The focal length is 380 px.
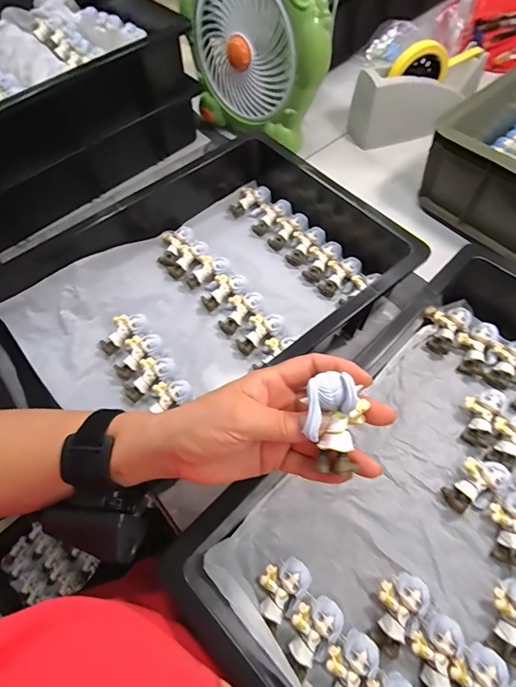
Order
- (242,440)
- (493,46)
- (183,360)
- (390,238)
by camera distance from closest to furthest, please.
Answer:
(242,440) → (183,360) → (390,238) → (493,46)

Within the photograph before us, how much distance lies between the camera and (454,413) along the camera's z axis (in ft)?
1.366

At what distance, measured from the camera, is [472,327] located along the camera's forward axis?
44.3 centimetres

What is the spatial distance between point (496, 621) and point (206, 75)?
2.587 ft

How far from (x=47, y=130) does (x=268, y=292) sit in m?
0.377

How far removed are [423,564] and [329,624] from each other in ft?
0.347

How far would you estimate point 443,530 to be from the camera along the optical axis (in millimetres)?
366

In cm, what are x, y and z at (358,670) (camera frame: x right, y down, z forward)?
(7.9, 25.7, 29.9)

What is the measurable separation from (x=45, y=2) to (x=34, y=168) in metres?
0.363

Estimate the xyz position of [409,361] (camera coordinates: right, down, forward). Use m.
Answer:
(0.178, 0.021, 0.445)

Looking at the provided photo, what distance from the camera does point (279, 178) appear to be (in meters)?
0.574

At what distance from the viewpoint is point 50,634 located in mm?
191

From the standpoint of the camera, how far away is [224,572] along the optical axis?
1.069 ft

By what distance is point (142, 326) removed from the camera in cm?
46.7

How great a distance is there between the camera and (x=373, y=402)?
244 mm

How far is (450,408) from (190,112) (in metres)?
0.600

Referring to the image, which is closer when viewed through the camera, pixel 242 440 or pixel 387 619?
pixel 242 440

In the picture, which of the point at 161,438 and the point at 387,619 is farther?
the point at 387,619

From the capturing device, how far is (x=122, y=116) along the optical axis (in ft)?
1.797

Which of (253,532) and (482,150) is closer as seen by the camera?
(253,532)

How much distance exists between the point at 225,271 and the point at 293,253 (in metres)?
0.099

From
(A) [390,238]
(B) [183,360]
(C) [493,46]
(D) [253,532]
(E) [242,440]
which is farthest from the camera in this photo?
(C) [493,46]

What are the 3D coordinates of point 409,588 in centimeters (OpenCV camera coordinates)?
(13.0, 21.1, 32.6)
